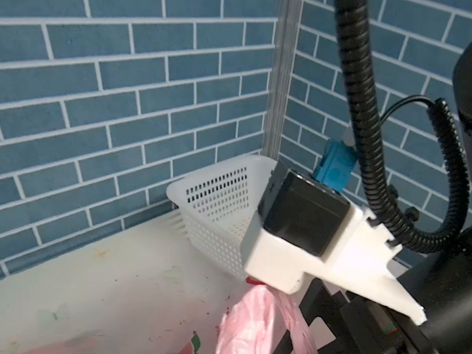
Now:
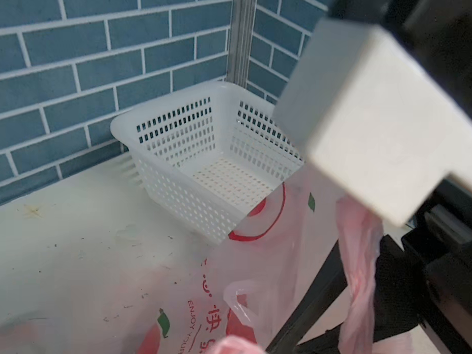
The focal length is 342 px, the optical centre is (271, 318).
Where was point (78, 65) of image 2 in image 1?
[145, 146]
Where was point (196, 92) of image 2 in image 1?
[235, 163]
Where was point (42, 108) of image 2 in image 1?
[116, 176]
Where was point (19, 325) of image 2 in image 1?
[84, 340]
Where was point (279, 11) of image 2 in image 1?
[306, 100]
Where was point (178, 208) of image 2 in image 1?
[214, 253]
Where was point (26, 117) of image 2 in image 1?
[104, 183]
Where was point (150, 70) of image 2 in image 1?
[200, 147]
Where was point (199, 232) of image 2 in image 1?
[230, 273]
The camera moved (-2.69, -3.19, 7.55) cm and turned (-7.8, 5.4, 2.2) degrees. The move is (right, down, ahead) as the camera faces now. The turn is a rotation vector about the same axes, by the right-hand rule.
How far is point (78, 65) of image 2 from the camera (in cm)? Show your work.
In image 1: (145, 146)
Lens distortion: small, but non-square pixels can throw off triangulation
Estimated depth: about 50.0 cm
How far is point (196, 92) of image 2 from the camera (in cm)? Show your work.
In image 1: (235, 163)
Lens distortion: small, but non-square pixels can throw off triangulation
Estimated depth: about 56.5 cm
